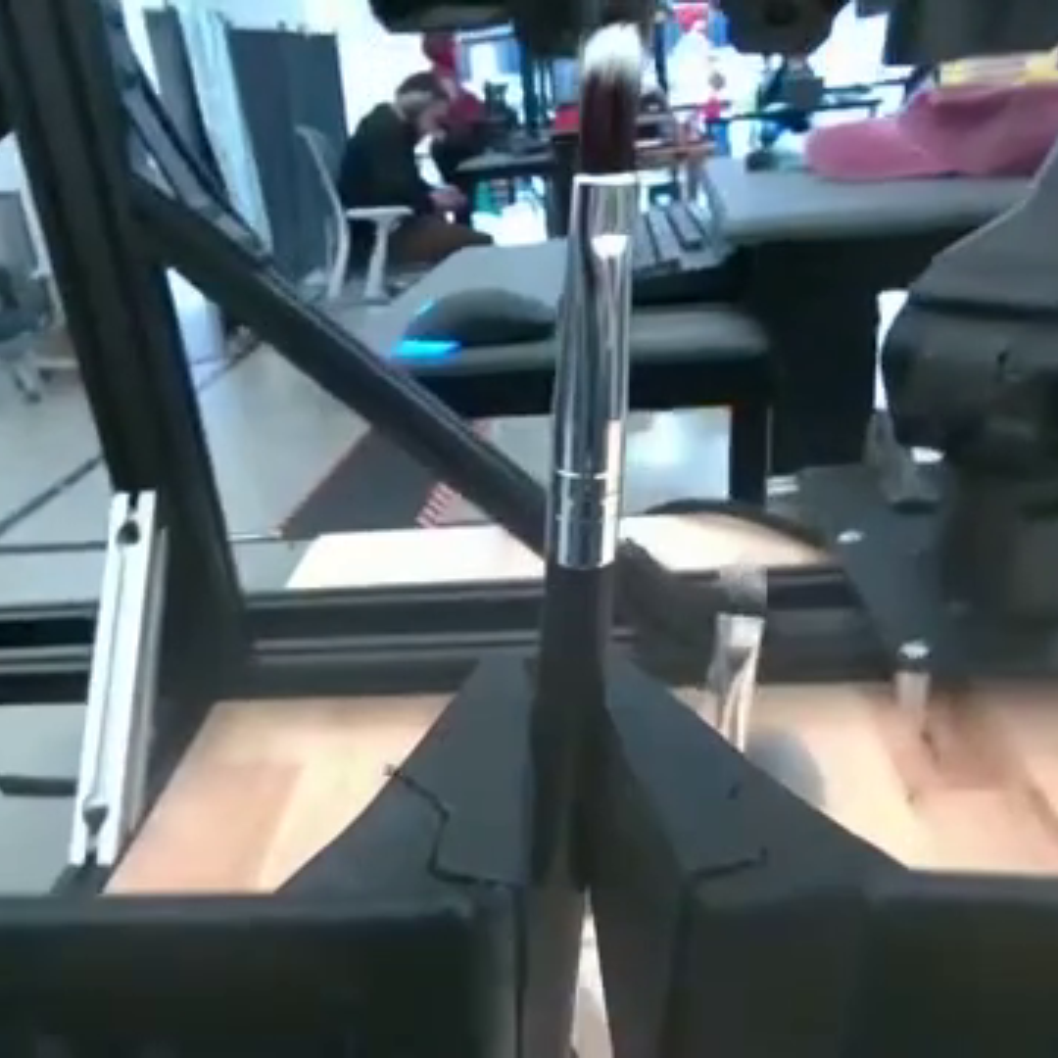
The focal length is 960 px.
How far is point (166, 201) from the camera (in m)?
0.360
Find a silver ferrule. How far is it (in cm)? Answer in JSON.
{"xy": [595, 298], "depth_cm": 8.7}
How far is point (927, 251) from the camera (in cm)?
64.4
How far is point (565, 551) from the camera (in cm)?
9.0
